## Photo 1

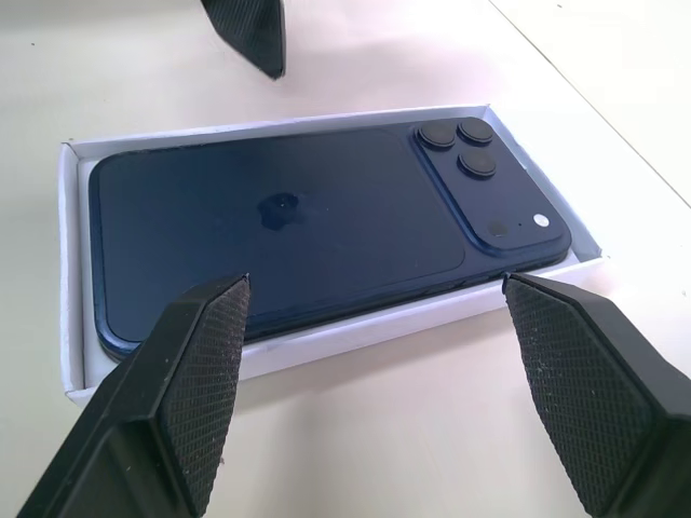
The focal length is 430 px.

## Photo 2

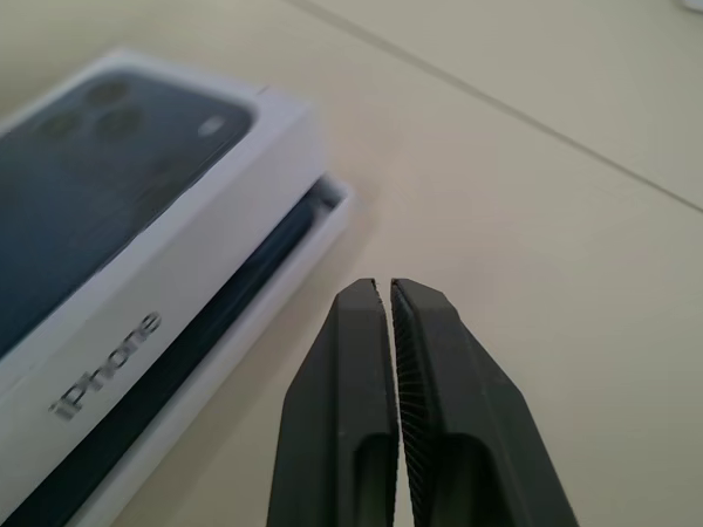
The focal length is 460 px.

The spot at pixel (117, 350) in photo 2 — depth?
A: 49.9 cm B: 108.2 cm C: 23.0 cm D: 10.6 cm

D

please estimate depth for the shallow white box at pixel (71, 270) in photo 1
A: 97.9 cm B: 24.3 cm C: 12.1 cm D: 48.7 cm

C

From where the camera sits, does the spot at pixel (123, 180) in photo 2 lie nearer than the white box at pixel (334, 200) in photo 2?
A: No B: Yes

B

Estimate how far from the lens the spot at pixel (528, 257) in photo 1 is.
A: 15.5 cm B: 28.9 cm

A

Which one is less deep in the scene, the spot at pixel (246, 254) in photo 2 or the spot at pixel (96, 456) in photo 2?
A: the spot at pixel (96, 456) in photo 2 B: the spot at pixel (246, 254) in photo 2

A

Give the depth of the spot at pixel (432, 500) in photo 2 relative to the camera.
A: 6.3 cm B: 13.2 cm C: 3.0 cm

A

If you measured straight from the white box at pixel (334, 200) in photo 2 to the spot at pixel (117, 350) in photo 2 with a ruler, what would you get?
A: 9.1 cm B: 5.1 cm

A

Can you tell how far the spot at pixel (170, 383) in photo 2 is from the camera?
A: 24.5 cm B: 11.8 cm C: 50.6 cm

B

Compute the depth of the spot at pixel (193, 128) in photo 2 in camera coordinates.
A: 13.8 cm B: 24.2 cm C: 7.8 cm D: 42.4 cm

A

